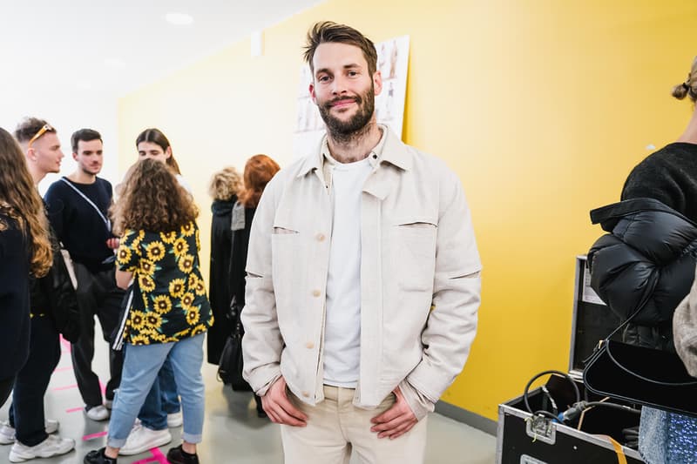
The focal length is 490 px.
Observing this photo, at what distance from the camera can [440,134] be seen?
304cm

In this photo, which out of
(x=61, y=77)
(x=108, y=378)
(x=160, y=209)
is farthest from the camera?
(x=61, y=77)

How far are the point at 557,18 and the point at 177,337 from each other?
240cm

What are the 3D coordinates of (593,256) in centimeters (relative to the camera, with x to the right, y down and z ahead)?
(51, 5, 103)

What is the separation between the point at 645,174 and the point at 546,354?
1.78 meters

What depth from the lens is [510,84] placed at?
8.72ft

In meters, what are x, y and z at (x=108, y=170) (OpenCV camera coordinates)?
(-4.00, -1.03, 8.20)

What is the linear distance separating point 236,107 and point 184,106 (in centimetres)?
143

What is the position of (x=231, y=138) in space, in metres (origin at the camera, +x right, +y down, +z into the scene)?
(-1.23, -0.97, 5.15)

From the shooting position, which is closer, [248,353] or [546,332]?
[248,353]

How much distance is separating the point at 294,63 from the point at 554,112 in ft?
7.74

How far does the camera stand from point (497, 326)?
2805 millimetres

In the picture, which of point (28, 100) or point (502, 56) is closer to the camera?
point (502, 56)

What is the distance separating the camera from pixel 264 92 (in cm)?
452

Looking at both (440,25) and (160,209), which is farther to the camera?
(440,25)

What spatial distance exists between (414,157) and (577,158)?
58.6 inches

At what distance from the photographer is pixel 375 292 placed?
118 centimetres

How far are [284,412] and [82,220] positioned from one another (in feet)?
7.13

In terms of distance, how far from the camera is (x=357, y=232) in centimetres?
124

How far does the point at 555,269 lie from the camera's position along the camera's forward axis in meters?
2.53

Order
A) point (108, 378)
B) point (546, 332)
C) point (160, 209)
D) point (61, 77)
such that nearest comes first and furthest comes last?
1. point (160, 209)
2. point (546, 332)
3. point (108, 378)
4. point (61, 77)

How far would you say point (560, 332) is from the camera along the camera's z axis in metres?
2.51

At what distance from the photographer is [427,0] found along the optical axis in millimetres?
3053
